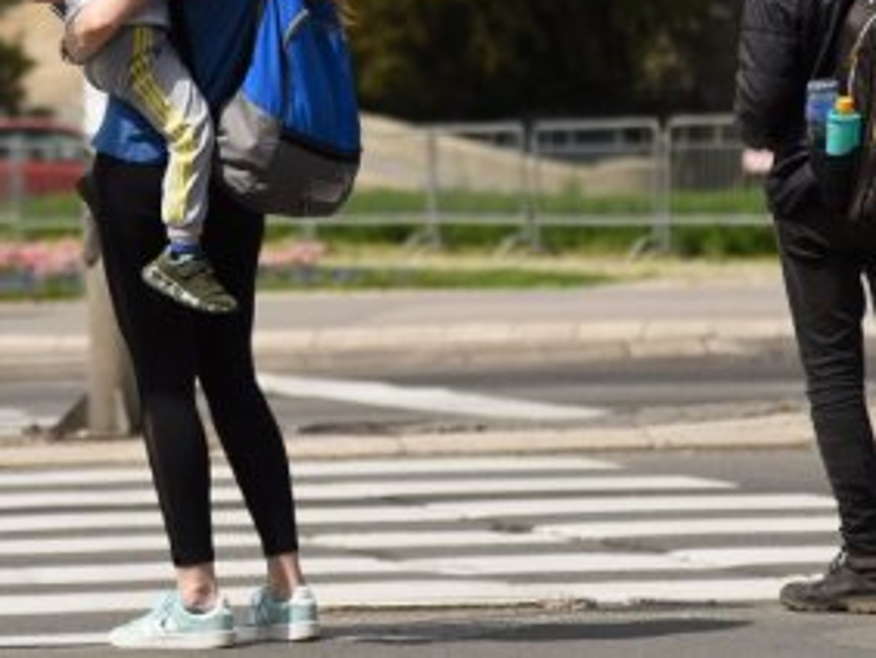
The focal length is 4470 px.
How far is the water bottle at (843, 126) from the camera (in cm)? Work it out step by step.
Edge pixels: (843, 95), (843, 156)
Actual size ~ 14.1 cm
Size in pixels = 156 - 95 = 61 px
Depth = focal length * actual size / size in pixels = 4470 * 14.1 / 61 = 1033.2 cm
